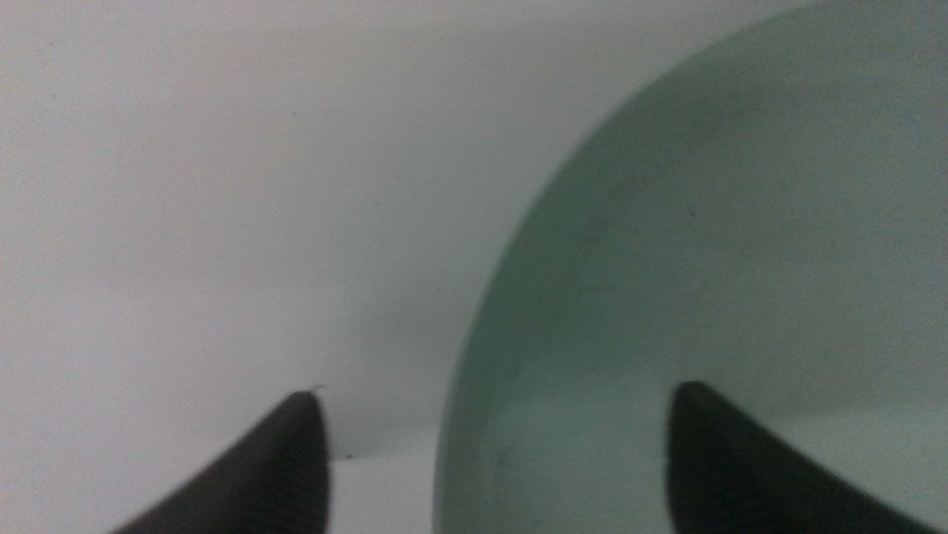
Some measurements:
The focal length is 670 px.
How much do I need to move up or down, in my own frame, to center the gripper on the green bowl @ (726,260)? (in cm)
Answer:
up by 2.0 cm
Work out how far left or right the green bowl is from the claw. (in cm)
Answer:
right by 4.9 cm
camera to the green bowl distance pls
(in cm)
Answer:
approx. 14.2 cm
